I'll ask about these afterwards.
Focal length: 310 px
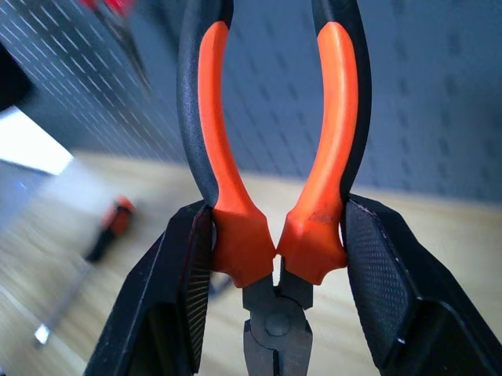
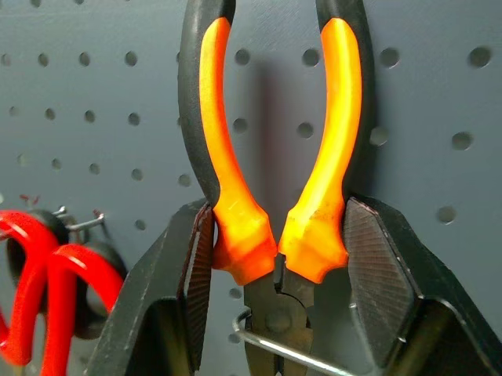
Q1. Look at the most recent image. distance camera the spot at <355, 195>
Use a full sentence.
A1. Along the camera's viewing axis, the spot at <355, 195> is 0.088 m out.

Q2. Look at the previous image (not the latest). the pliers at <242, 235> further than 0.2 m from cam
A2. nope

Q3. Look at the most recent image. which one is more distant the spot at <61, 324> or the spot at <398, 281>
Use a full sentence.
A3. Of the spot at <61, 324> and the spot at <398, 281>, the more remote from the camera is the spot at <61, 324>.

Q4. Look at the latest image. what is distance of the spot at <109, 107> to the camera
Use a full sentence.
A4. As far as I can tell, the spot at <109, 107> is 0.140 m from the camera.

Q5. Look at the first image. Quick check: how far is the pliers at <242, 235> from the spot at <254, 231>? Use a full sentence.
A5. The direct distance between the pliers at <242, 235> and the spot at <254, 231> works out to 0.004 m.

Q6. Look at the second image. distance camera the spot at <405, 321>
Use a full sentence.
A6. The estimated depth of the spot at <405, 321> from the camera is 0.061 m.

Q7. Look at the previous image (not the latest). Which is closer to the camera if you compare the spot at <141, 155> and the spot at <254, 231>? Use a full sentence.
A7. Between the spot at <141, 155> and the spot at <254, 231>, the one more in the foreground is the spot at <254, 231>.

